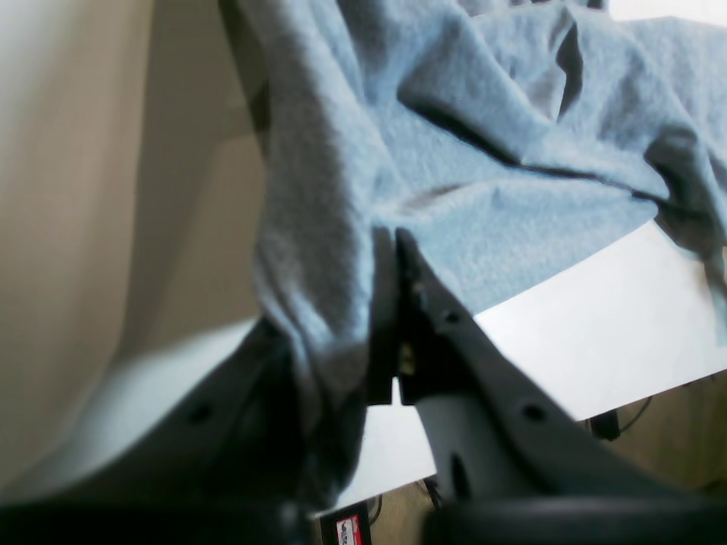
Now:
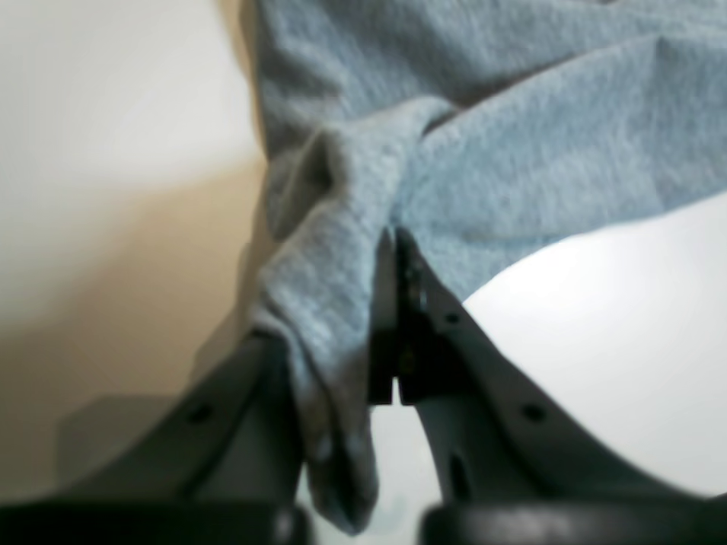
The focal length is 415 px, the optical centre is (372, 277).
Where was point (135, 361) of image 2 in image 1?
out of view
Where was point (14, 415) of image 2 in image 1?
out of view
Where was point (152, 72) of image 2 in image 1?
out of view
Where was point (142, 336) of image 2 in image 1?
out of view
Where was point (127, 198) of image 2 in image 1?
out of view
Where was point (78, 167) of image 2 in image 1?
out of view
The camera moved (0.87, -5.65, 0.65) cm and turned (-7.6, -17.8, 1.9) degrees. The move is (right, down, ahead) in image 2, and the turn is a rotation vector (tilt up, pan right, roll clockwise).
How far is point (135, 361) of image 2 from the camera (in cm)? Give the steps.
Same point in image 1: out of view, so can't triangulate
Estimated depth ~ 18.5 cm
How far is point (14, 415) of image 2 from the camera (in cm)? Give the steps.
Same point in image 1: out of view, so can't triangulate
Estimated depth ~ 17.6 cm
